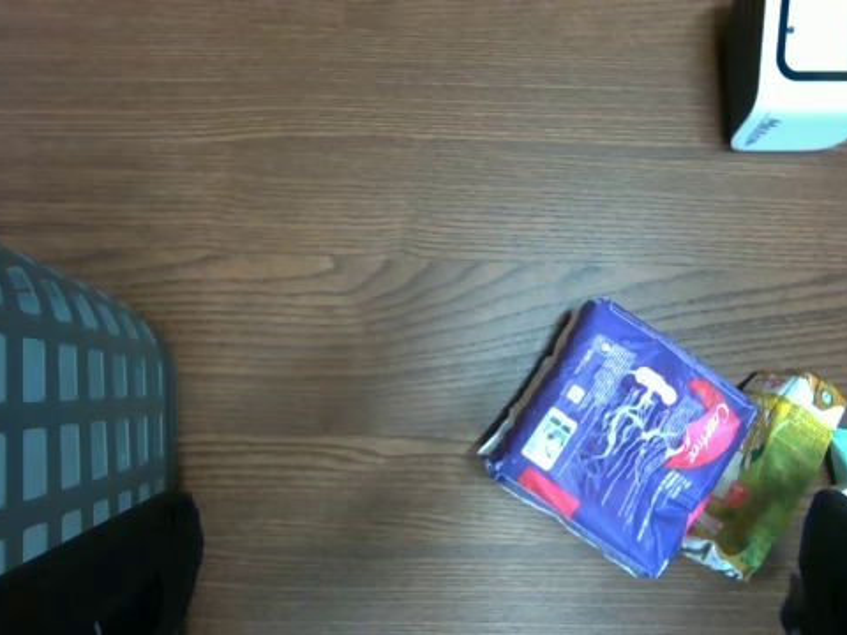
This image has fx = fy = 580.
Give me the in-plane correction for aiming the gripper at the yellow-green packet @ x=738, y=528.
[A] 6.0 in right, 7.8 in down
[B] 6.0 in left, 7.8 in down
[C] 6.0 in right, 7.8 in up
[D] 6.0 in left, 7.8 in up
A
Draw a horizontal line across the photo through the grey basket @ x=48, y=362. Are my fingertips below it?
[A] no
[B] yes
B
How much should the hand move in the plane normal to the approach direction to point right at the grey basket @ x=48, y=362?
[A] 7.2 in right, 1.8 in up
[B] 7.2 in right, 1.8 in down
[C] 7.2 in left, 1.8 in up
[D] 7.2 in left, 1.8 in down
D
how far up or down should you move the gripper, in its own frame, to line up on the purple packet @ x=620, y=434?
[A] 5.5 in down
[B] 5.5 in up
A
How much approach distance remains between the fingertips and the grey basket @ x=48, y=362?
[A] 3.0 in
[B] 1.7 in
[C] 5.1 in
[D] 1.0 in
C
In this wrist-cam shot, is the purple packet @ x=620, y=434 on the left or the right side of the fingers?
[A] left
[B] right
B
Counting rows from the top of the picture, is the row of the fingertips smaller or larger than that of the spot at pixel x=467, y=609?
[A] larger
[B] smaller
B
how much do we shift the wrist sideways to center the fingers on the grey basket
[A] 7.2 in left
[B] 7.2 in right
A
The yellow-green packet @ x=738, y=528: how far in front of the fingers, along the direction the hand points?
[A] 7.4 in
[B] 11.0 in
A
